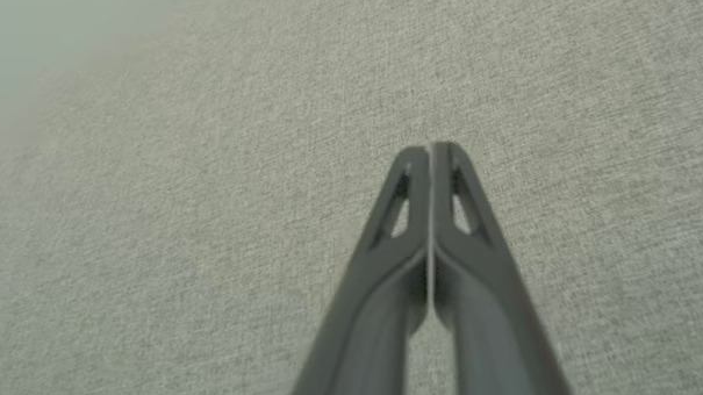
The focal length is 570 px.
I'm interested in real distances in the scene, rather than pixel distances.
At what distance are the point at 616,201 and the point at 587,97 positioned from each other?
42 mm

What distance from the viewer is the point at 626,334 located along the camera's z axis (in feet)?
0.501

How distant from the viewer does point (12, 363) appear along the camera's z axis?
0.297 m

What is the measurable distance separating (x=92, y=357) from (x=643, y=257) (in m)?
0.224

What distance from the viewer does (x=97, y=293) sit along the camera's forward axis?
0.285 meters

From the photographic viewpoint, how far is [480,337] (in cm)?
6.9

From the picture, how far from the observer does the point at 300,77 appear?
28.9cm

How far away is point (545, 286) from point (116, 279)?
20.0 cm

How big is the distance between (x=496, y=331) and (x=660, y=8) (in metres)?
0.176

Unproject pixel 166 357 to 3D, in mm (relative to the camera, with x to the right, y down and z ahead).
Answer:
(-71, 61, 241)

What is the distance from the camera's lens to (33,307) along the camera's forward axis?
1.018ft

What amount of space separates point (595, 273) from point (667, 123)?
0.175 ft

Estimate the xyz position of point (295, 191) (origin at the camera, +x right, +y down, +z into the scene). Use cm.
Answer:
(-2.3, -0.3, 24.6)

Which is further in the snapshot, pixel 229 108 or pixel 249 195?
pixel 229 108

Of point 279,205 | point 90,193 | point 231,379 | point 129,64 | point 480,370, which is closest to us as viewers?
point 480,370

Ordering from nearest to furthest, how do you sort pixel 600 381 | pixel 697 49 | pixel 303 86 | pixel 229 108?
1. pixel 600 381
2. pixel 697 49
3. pixel 303 86
4. pixel 229 108

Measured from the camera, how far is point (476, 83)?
8.70 inches

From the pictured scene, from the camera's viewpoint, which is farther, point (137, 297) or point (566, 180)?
point (137, 297)

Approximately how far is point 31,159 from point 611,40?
1.272 ft

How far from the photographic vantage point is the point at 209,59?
0.356m

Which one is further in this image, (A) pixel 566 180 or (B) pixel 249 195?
(B) pixel 249 195

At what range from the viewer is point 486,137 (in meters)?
0.205

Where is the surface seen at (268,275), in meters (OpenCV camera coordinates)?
(-0.031, 0.029, 0.231)
